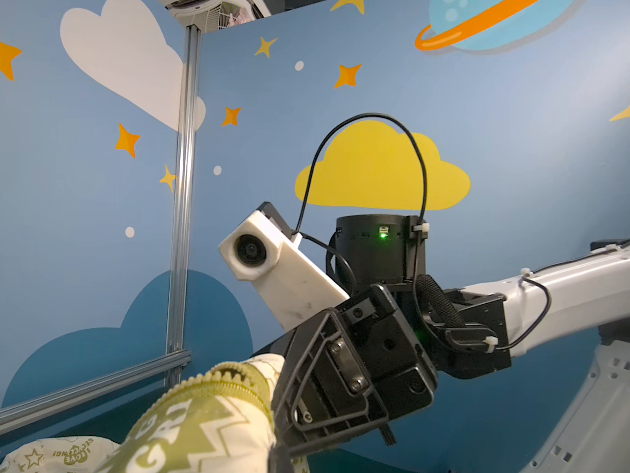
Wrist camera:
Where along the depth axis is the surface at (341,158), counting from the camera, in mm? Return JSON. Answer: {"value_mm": 724}
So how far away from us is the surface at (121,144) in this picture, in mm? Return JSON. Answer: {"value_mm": 644}
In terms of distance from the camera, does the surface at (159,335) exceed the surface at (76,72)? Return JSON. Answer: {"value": true}
